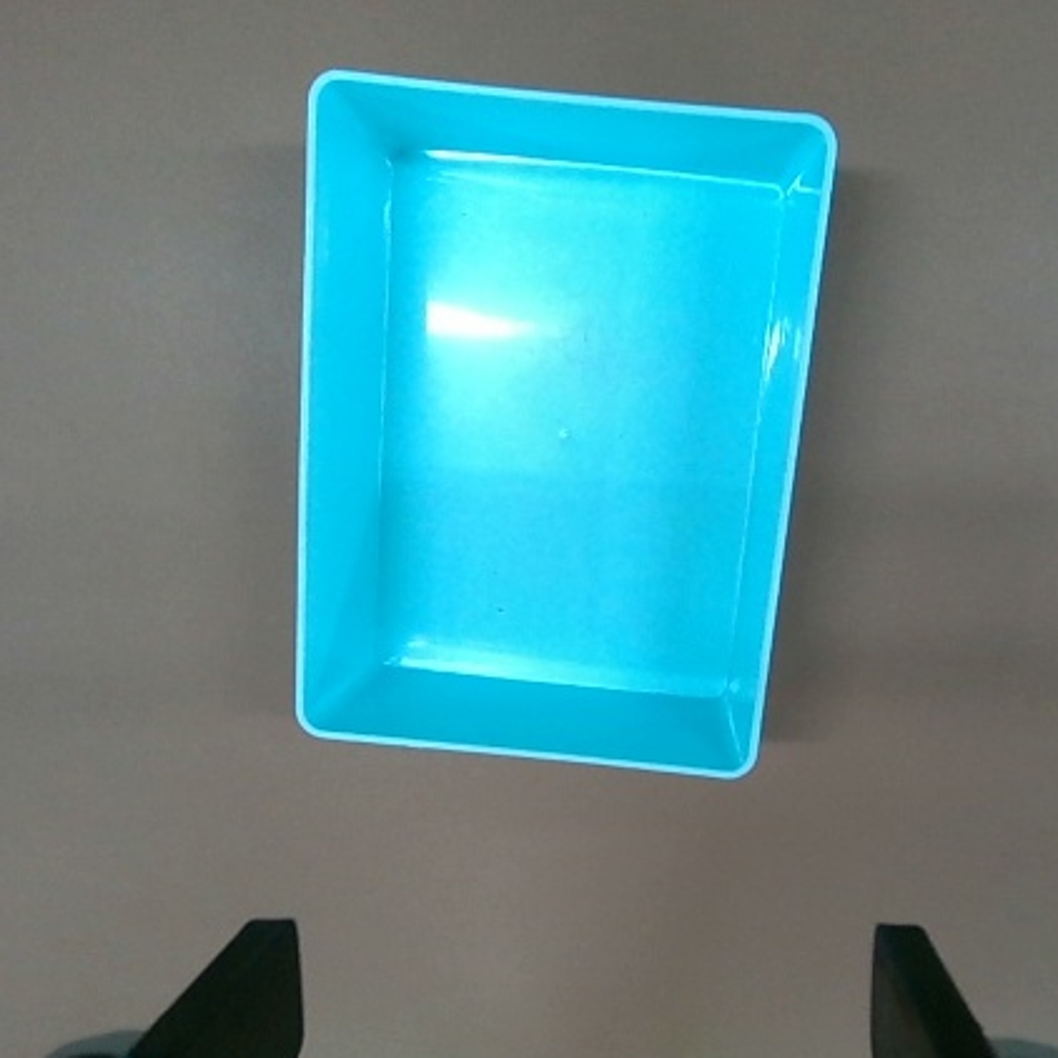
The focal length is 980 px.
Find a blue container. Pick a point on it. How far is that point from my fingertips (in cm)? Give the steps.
Where the fingertips would meet: pixel (586, 979), depth ≈ 16.4 cm
Blue container: pixel (552, 723), depth ≈ 54.8 cm
Forward = object depth − fingertip depth = 54.8 − 16.4 = 38.4 cm
Right of the fingertips ≈ -4.3 cm
Down from the fingertips ≈ 0.0 cm
Straight-line distance = √(forward² + right² + down²) = √(38.4² + (-4.3)² + 0.0²) = 38.6 cm
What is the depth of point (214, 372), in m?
0.56
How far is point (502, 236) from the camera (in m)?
0.54
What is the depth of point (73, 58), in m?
0.52
